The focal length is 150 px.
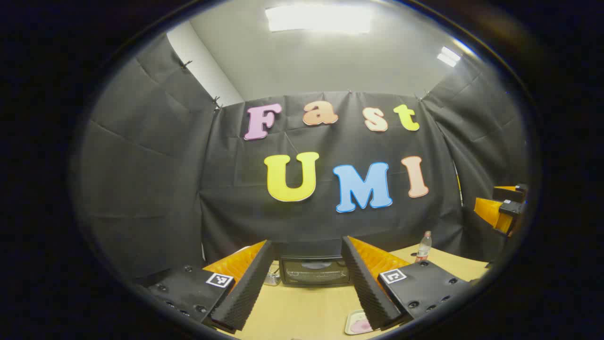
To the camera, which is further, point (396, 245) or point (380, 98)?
point (380, 98)

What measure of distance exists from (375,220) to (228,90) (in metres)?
3.036

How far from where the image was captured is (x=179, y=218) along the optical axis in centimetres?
64.6

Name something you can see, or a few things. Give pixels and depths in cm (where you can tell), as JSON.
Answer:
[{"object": "wooden table", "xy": [302, 311]}, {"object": "black electric oven", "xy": [314, 271], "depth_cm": 48.9}]

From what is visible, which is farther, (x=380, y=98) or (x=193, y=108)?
(x=380, y=98)

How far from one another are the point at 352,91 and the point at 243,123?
1.020 metres

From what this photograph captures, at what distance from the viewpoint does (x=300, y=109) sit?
1.124 metres

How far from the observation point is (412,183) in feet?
2.692

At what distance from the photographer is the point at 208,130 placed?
1060 millimetres

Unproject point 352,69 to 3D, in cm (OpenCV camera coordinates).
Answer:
(85.4, -201.1, 192.5)

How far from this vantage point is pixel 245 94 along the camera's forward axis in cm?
262.8

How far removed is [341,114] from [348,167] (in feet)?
1.605

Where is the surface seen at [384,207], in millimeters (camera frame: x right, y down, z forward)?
(501, 244, 808)

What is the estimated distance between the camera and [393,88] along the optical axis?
206.0 centimetres

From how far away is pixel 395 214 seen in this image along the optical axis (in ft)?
2.563

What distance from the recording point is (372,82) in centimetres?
207.7

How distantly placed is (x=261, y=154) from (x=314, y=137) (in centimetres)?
39.3
